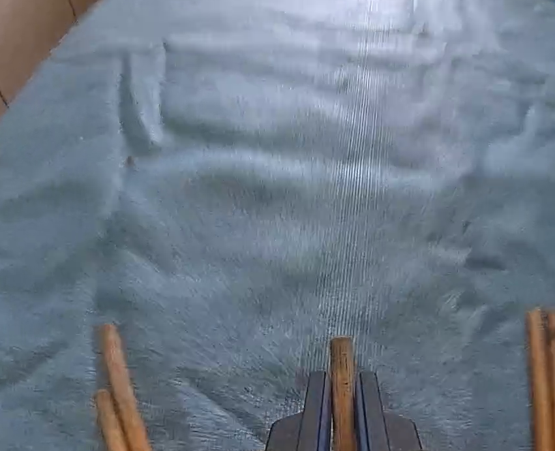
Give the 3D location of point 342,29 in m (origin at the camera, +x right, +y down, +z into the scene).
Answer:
(0.040, -0.141, 0.259)

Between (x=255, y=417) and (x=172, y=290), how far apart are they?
6.1 centimetres

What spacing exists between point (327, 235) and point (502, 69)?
0.191 meters

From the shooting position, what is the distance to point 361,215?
0.575ft

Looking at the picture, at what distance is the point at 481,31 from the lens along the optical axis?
0.873 feet

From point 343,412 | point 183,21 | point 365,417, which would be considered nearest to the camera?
point 365,417

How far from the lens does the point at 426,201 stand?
0.585 feet

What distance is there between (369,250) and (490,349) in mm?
66

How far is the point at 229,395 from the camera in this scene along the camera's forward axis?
0.450 feet

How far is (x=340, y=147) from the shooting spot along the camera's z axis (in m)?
0.197

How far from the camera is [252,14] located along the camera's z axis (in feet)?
0.900

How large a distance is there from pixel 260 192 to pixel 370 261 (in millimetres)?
59

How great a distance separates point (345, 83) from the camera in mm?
224

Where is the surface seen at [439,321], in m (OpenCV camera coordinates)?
(0.064, 0.038, 0.148)

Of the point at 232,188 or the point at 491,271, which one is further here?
the point at 232,188

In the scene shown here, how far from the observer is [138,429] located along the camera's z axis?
129 mm

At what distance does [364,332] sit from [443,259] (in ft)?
0.161

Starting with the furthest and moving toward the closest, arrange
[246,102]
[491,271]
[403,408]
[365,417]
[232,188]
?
[246,102] → [232,188] → [491,271] → [403,408] → [365,417]

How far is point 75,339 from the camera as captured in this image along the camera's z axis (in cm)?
15.1

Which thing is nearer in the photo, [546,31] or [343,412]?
[343,412]

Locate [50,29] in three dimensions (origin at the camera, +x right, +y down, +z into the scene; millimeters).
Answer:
(-690, -594, 948)

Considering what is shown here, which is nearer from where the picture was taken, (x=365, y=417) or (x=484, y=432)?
(x=365, y=417)

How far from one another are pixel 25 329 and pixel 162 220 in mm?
83
